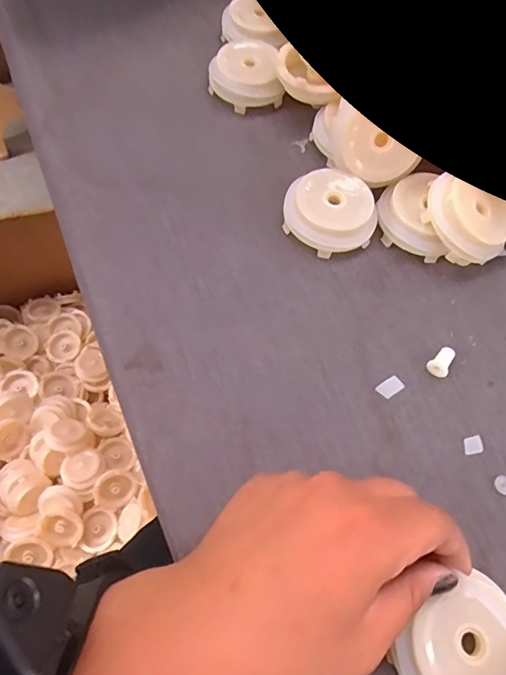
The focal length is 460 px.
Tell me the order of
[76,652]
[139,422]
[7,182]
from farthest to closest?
[7,182] > [139,422] > [76,652]

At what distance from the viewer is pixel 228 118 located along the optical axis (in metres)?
0.326

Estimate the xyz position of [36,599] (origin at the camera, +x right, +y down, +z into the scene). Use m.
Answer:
(-0.065, 0.079, 0.137)

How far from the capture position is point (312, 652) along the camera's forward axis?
14.5cm

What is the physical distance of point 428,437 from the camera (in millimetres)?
242

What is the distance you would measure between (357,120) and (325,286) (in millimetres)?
100

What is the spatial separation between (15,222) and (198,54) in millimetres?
450

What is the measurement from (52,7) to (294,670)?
46.7 cm

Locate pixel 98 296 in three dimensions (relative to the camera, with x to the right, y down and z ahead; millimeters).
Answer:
(-89, -23, 262)

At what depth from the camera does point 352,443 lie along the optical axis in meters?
0.240

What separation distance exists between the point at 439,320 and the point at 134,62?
295 millimetres

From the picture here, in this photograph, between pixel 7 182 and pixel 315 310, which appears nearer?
pixel 315 310

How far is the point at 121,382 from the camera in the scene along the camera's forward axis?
24.8 cm

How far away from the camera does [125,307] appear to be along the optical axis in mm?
261

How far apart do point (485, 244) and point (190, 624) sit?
9.80 inches

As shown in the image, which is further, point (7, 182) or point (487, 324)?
point (7, 182)

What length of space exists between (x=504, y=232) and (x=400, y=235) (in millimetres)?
61

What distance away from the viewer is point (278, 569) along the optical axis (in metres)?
0.154

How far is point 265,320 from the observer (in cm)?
26.4

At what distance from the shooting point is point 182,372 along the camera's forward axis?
250mm

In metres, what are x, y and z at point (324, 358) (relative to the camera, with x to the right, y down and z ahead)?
(0.040, 0.012, 0.254)

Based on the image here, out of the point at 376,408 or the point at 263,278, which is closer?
the point at 376,408

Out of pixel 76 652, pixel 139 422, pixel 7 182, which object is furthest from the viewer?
pixel 7 182
